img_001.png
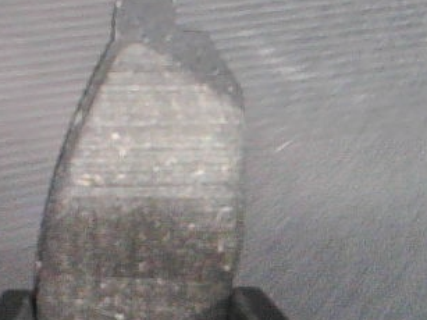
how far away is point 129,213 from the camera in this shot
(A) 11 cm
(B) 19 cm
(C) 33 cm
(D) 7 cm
(A)

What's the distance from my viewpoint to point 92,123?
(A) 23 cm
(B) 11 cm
(B)

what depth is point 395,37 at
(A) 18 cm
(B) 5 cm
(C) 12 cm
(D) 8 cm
(A)

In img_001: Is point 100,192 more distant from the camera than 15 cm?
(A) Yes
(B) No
(B)

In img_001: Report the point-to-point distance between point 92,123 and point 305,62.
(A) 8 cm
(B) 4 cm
(A)

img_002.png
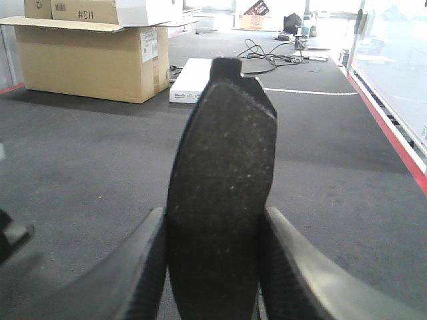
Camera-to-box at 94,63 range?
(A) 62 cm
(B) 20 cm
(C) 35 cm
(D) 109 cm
(D)

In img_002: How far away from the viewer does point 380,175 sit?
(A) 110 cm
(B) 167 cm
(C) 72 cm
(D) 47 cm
(C)

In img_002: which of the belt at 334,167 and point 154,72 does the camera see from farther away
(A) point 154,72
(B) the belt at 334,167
(A)

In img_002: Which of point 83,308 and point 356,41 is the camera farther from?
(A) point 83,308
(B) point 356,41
(B)

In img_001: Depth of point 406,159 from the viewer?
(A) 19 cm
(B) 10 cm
(A)

